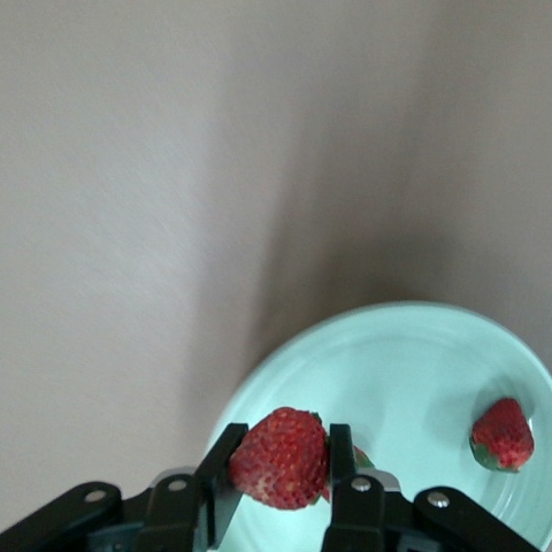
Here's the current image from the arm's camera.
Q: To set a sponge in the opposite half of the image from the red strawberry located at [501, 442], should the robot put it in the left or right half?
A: Left
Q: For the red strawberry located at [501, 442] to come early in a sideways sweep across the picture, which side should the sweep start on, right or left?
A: Right
